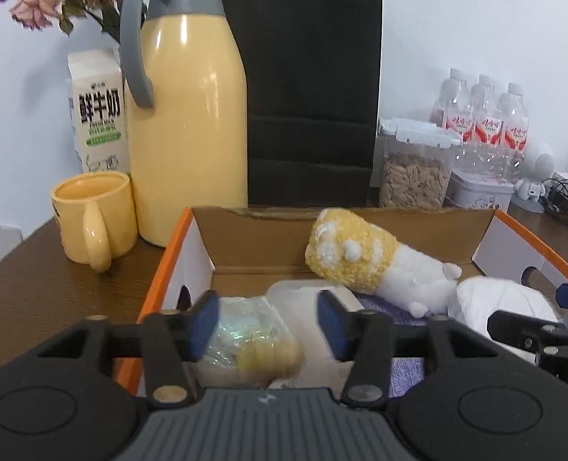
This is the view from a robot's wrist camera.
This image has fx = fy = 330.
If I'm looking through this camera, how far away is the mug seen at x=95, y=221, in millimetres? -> 271 mm.
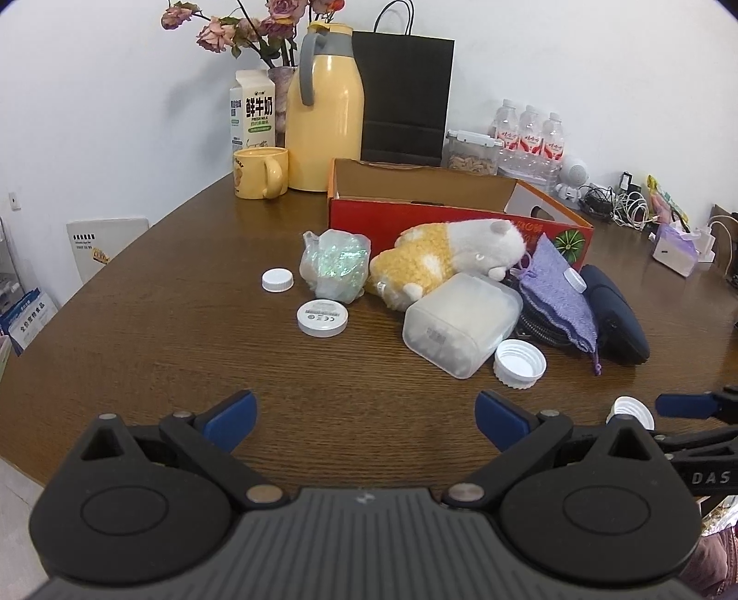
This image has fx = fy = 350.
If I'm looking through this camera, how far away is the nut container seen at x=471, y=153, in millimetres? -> 631 mm.
